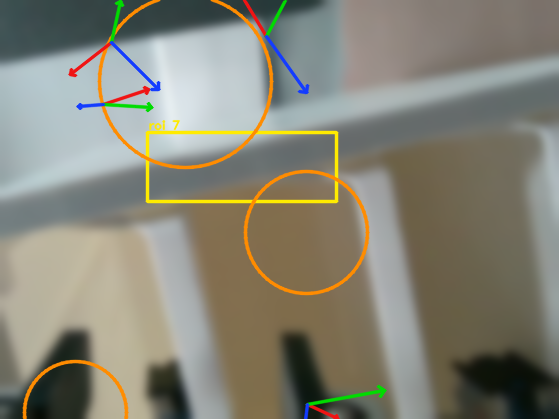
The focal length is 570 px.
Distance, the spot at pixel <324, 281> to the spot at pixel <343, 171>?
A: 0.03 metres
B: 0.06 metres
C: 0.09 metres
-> B
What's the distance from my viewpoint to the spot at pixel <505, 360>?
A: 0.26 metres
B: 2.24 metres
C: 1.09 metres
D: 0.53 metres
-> A
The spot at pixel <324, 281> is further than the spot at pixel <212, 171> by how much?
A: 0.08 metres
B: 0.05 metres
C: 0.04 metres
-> B
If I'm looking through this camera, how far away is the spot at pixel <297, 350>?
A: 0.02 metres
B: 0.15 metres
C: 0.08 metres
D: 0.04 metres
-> B
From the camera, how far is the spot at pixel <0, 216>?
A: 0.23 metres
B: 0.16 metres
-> B
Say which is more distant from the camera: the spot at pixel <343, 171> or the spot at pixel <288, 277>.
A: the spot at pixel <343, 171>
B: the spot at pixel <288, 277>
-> B
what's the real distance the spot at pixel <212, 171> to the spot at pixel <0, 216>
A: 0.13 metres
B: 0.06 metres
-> B
